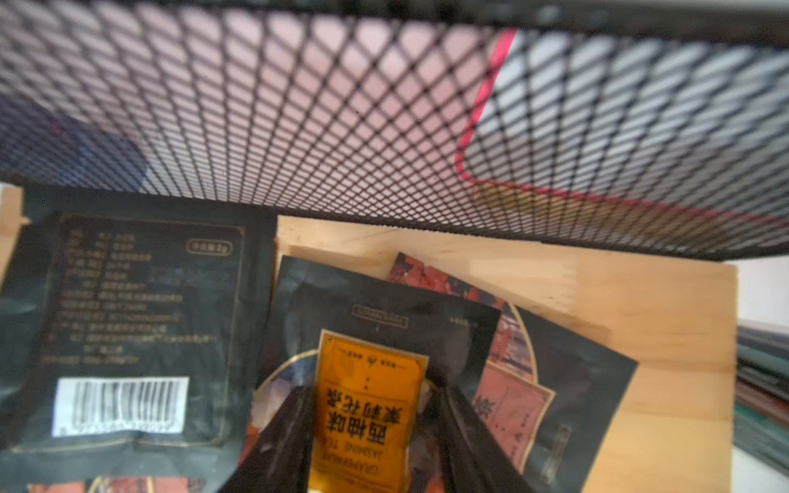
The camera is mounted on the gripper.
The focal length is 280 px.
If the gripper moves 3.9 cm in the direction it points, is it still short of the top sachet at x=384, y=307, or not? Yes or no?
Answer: No
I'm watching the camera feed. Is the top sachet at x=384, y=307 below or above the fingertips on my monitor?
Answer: Above
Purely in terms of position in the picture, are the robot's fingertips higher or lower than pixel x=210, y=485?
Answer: Higher
